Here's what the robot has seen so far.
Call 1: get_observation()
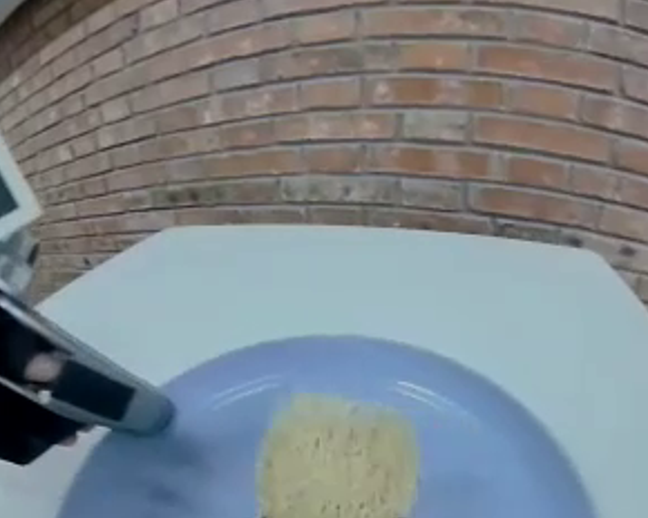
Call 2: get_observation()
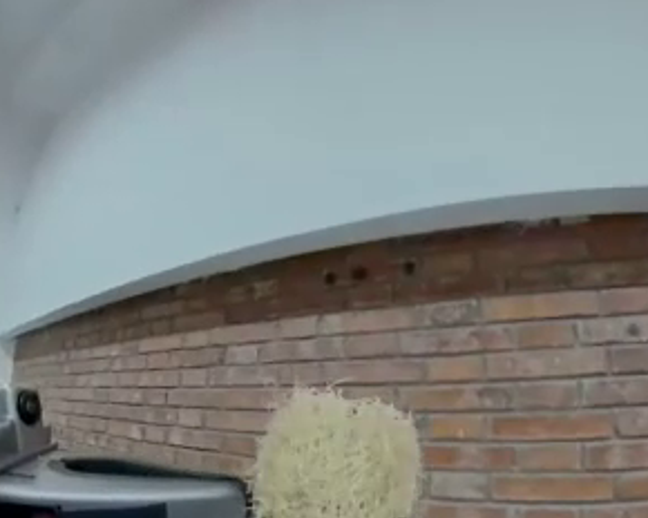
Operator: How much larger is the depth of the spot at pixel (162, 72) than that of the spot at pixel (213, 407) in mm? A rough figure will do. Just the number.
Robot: 612
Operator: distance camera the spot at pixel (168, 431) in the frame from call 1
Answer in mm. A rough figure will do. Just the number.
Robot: 177
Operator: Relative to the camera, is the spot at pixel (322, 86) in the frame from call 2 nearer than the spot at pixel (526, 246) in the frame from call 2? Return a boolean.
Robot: false
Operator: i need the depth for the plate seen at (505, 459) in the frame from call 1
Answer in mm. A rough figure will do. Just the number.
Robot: 146
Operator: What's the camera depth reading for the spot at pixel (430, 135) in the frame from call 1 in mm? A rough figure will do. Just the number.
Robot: 595
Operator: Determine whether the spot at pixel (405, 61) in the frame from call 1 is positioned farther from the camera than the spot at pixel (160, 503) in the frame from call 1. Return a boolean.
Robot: true
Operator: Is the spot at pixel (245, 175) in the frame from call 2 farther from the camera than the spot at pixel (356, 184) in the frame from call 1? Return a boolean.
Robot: true
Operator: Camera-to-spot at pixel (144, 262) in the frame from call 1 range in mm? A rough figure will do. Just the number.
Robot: 540
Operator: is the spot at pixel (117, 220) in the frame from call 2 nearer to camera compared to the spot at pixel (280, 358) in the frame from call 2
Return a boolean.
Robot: false
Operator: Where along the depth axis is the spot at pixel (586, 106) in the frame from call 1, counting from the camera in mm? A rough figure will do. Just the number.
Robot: 481
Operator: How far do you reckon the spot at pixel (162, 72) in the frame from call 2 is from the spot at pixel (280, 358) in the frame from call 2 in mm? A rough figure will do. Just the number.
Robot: 1432
